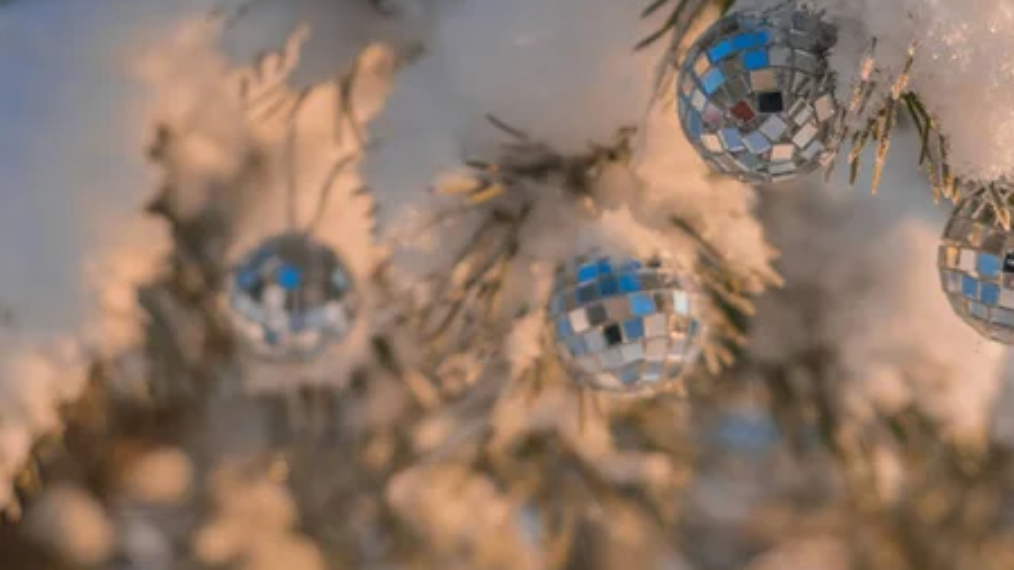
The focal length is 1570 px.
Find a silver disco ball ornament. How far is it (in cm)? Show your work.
Pixel: (760, 95)
Endpoints: (751, 181), (771, 10)
Span in pixels = sqrt((771 - 751)**2 + (181 - 10)**2) = 172 px
Physical span ~ 3.0 cm
Distance from the camera = focal length * physical span / span in pixels = 1570 * 3.0 / 172 = 27.4 cm
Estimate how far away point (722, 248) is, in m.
0.338
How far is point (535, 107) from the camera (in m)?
0.328
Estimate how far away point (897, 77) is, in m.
0.254
